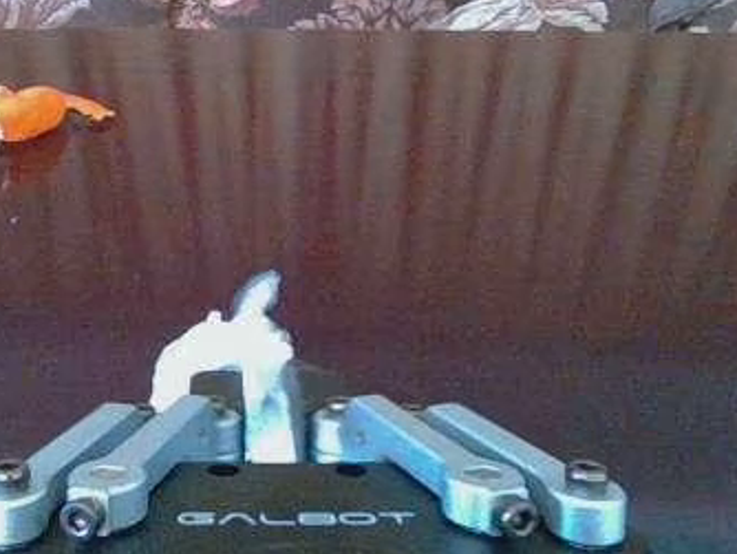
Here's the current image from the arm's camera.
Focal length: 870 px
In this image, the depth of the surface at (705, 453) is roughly 10 inches.
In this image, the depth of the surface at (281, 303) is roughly 12 inches.
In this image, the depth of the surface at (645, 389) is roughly 11 inches.
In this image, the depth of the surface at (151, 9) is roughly 56 inches.
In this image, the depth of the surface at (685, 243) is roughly 14 inches.
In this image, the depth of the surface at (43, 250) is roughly 13 inches.
